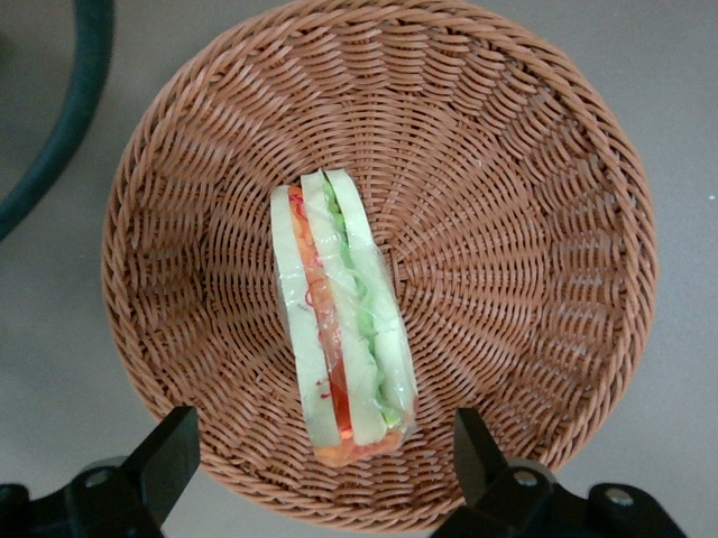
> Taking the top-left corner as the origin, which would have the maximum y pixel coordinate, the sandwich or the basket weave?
the sandwich
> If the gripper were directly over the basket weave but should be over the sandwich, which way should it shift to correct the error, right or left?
left
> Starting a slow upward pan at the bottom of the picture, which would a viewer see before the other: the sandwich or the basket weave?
the sandwich
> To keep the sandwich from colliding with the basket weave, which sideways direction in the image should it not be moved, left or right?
right
